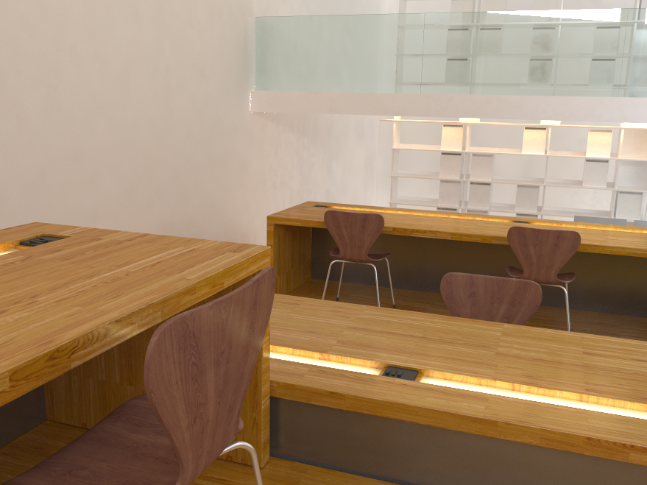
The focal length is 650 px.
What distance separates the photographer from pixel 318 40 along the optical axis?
22.3 ft

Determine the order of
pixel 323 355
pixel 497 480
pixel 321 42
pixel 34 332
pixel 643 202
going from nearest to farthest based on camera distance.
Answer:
1. pixel 34 332
2. pixel 497 480
3. pixel 323 355
4. pixel 321 42
5. pixel 643 202

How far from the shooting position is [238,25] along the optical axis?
6.66 meters

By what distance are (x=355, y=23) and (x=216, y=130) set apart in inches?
70.1

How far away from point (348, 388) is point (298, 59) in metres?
5.68

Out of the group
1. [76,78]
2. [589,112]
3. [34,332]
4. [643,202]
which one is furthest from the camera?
[643,202]

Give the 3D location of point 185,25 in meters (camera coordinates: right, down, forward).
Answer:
(-1.22, -1.91, 5.75)

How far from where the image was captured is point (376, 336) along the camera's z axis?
213cm

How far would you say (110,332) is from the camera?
1.09 metres

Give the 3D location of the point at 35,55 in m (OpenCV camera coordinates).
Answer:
(-1.84, -1.19, 4.18)

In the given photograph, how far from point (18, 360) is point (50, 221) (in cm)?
380

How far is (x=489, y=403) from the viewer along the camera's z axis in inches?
65.6

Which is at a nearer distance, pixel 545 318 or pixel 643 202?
pixel 545 318

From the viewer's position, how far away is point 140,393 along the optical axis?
6.07 feet

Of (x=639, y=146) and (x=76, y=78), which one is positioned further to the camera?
(x=639, y=146)

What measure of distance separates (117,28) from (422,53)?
9.76 ft

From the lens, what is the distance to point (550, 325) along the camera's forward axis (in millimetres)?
4135

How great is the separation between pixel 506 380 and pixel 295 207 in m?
3.04

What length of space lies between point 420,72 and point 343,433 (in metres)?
5.32

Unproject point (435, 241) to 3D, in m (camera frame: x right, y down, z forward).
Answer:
(0.81, -0.01, 4.72)

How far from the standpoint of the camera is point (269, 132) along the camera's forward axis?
759cm

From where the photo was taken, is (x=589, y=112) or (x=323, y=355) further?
(x=589, y=112)

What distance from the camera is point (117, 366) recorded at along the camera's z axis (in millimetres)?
1861
